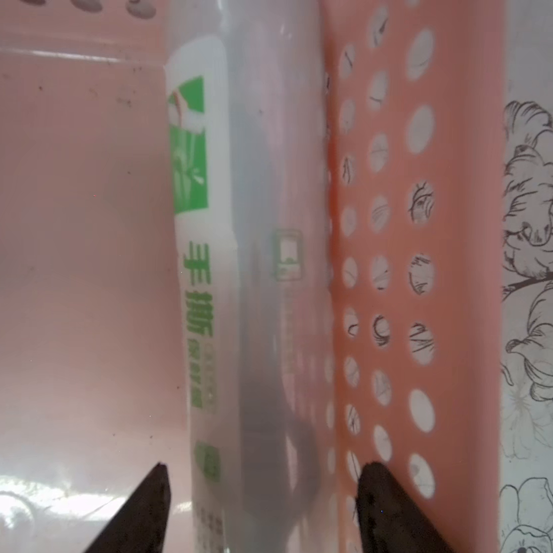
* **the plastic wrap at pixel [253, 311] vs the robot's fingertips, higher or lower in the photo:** higher
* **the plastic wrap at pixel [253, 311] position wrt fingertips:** 0.4 cm to the left / 4.5 cm up / 1.4 cm forward
